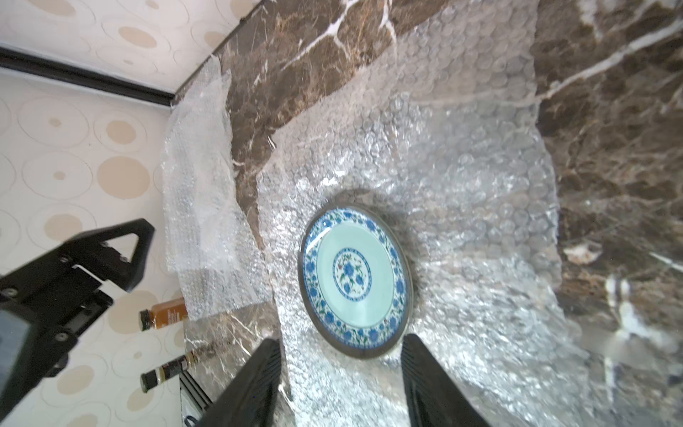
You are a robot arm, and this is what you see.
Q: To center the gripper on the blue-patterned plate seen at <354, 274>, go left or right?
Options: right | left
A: right
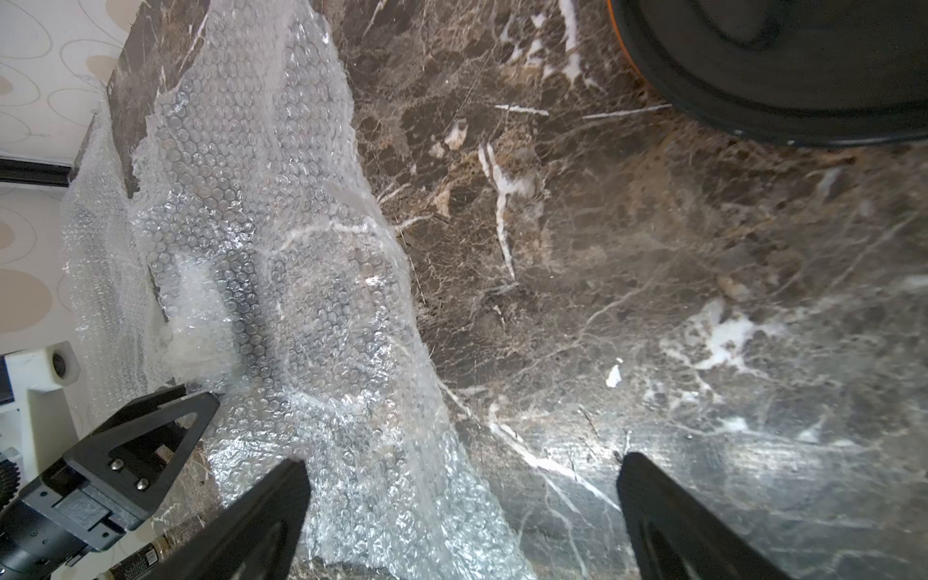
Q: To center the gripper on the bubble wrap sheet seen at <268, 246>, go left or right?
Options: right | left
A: left
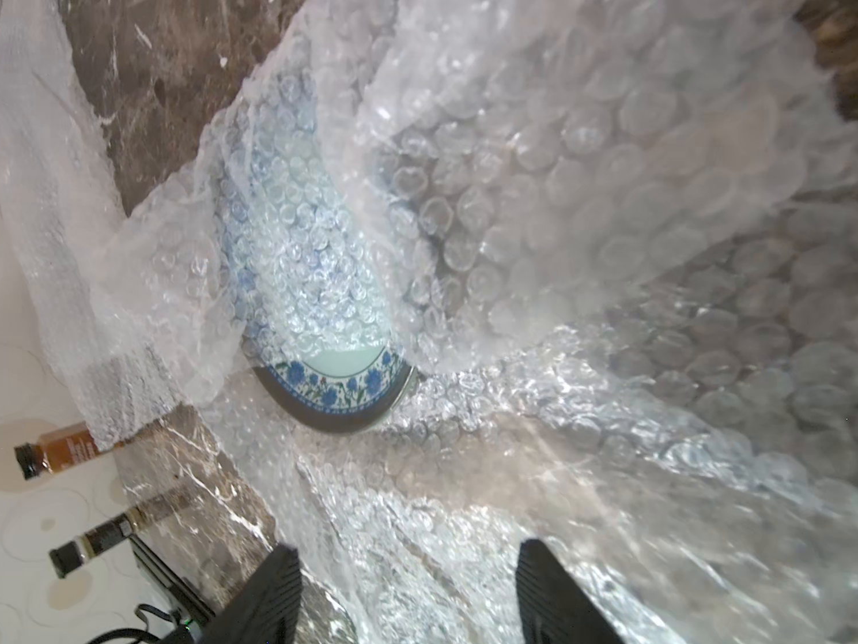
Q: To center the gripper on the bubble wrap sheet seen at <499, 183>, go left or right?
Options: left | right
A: right
